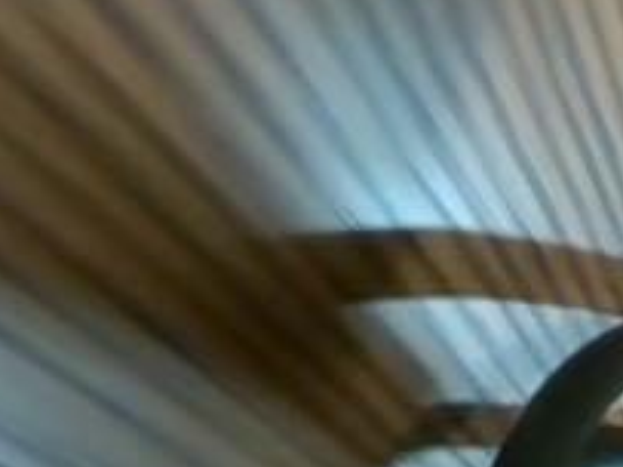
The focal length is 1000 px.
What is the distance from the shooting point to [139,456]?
0.261 feet

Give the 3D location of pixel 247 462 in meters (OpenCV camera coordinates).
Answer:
(-0.005, 0.019, 0.086)

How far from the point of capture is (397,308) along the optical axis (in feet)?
0.269

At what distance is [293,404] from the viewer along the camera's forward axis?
8.4 centimetres

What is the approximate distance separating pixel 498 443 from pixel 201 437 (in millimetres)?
36

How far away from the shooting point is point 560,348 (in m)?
0.098

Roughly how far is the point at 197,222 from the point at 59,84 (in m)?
0.014

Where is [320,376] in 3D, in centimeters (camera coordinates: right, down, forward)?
(0.1, 1.2, 8.3)

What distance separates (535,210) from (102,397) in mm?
37

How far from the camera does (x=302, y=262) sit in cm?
7.4

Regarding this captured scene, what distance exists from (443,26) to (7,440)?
0.041 meters

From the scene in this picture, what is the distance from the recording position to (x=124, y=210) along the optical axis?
0.064 m

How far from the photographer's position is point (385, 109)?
68 millimetres

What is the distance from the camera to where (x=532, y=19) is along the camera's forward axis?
2.69 inches

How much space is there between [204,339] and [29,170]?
0.021m

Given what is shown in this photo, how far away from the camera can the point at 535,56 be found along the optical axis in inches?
2.78

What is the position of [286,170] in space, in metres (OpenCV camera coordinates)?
(-0.001, -0.004, 0.067)
